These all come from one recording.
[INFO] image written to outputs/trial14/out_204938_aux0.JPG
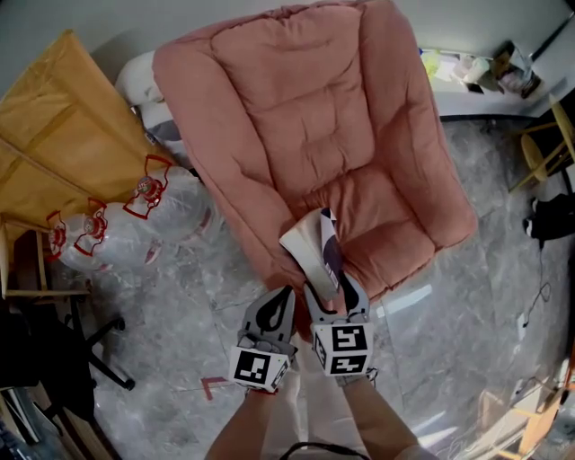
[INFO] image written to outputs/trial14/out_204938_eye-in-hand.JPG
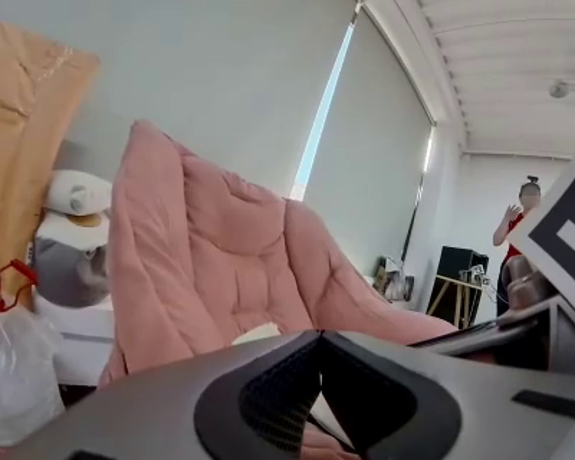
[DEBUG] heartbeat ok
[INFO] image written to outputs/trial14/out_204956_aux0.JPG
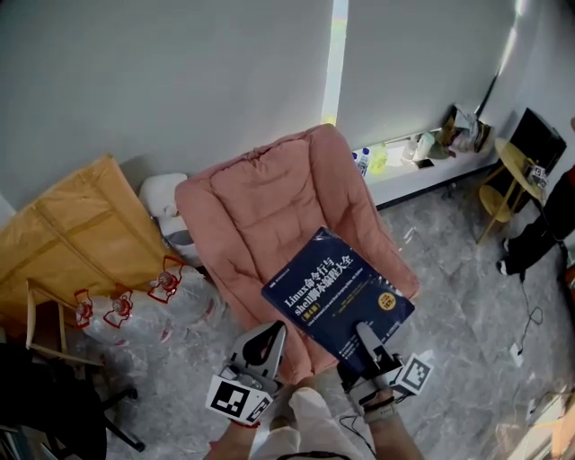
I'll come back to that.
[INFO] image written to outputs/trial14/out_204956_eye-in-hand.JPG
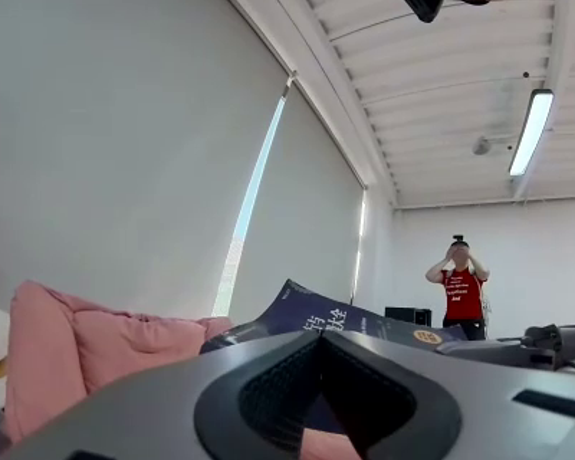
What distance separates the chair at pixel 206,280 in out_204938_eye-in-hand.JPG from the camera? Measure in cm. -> 39.6 centimeters
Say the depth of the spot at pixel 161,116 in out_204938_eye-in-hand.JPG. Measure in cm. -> 66.8 centimeters
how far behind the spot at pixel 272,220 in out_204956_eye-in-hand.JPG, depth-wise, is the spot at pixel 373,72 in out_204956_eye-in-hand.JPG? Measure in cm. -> 29.7 centimeters
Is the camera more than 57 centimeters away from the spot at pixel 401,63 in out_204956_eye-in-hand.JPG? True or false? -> true
